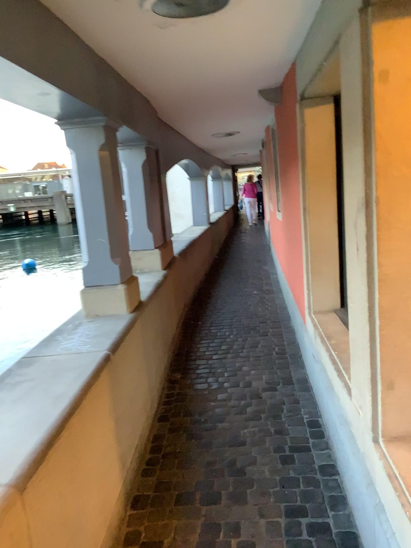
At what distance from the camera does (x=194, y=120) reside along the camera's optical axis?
4742 millimetres

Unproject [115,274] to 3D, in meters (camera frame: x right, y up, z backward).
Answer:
(-0.52, -0.04, -2.69)

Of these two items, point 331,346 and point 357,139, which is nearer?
point 357,139

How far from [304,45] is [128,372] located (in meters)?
1.95

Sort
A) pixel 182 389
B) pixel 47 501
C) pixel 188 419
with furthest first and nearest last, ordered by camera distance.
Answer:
pixel 182 389 → pixel 188 419 → pixel 47 501

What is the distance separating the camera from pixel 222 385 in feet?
10.4

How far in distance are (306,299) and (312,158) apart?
3.32ft

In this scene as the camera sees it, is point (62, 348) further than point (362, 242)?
Yes

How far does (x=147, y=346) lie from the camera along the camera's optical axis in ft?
9.34

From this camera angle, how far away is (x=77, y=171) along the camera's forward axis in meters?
2.61

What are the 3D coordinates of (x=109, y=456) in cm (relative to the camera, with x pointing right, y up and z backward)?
(-39, -77, -188)

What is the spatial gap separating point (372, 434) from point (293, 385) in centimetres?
157

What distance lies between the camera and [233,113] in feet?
14.7

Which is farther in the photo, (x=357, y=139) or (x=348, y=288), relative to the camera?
(x=348, y=288)

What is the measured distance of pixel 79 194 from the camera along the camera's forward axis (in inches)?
103

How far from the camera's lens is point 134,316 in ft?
8.84

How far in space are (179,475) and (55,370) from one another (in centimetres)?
87

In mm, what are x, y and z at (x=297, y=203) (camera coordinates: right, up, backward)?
(628, 436, -3086)

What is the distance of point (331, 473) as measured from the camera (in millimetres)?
2143

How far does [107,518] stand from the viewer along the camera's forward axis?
1.78 meters

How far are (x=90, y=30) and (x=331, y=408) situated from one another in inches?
80.4

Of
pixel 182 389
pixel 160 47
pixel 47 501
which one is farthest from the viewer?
pixel 182 389

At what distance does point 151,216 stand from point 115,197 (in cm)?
142
